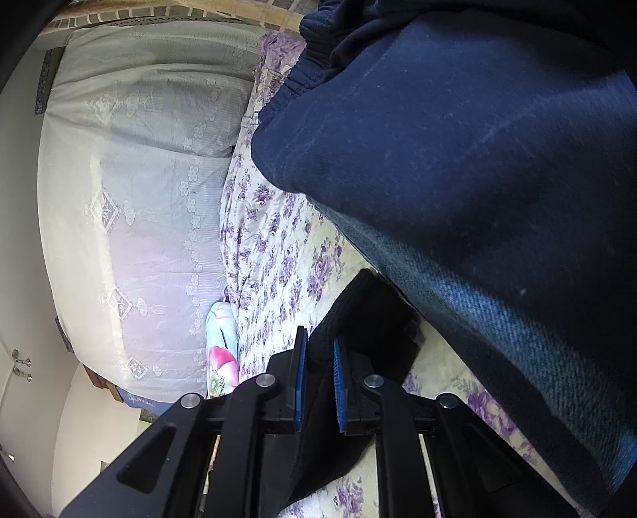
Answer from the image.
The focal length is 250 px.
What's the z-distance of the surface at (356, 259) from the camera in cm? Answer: about 20cm
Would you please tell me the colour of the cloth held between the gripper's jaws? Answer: Black
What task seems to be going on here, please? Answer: Picking up or sorting clothes
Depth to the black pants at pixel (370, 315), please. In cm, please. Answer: about 12cm
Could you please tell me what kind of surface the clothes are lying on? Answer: A bed with a floral sheet
